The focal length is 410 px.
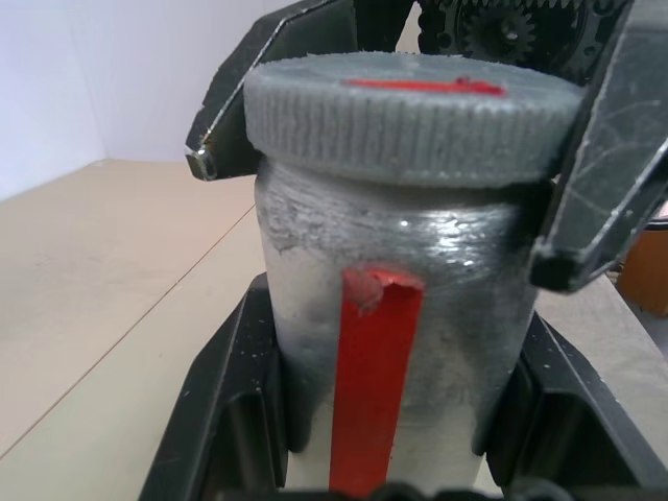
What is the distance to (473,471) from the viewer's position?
0.242 feet

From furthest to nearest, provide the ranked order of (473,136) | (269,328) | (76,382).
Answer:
1. (76,382)
2. (269,328)
3. (473,136)

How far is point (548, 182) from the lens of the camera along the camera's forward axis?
0.179 feet

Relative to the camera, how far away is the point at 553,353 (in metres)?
0.066

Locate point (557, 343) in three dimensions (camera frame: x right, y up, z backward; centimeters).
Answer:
(3.7, -1.5, -6.8)

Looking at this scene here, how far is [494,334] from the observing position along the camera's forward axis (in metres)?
0.057

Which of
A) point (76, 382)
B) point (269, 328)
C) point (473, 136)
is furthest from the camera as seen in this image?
point (76, 382)

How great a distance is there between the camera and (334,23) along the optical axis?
0.249 feet

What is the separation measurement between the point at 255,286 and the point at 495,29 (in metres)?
0.090

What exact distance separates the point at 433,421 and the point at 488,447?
19 mm

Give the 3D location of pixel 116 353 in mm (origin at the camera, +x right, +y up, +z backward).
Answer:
(-143, -67, -267)

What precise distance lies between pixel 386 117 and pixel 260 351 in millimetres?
39

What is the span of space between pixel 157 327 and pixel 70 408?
7.5 centimetres

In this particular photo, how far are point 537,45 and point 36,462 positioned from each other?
0.267 meters

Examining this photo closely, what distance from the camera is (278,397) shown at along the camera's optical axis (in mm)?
65

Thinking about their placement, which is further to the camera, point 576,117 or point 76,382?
point 76,382

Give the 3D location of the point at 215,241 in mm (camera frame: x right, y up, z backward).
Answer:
(-118, 10, -406)

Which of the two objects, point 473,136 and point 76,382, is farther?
point 76,382

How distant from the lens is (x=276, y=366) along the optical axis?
6.6 cm

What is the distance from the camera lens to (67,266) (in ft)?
1.247

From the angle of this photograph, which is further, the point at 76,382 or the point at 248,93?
the point at 76,382

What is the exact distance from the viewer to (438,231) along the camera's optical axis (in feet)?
0.168
